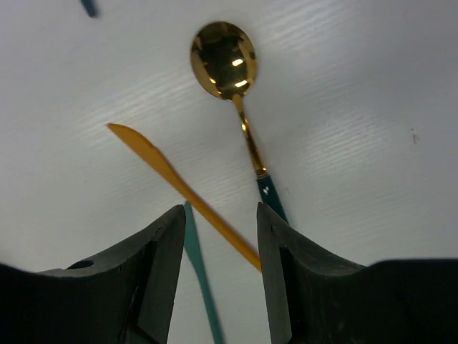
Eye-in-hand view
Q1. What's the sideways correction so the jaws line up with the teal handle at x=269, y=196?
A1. Right by 33 millimeters

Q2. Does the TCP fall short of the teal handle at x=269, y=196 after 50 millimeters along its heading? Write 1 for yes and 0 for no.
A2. 0

